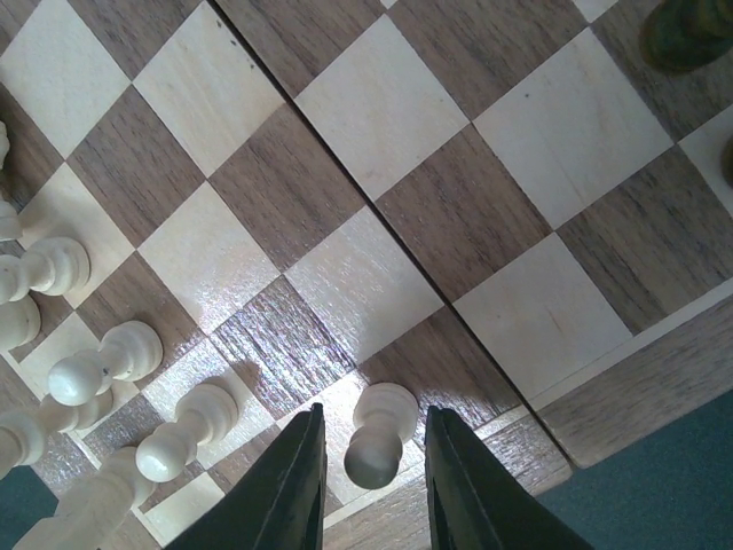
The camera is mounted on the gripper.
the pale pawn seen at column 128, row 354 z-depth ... 117 mm
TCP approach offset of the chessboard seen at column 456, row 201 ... 29 mm
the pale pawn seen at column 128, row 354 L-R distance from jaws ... Left: 64 mm
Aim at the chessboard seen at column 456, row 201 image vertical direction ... Up
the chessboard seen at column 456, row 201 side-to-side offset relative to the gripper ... Right: 18 mm
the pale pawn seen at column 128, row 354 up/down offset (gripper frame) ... Up: 2 mm
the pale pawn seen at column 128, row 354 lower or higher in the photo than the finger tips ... Higher
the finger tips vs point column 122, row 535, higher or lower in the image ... Higher
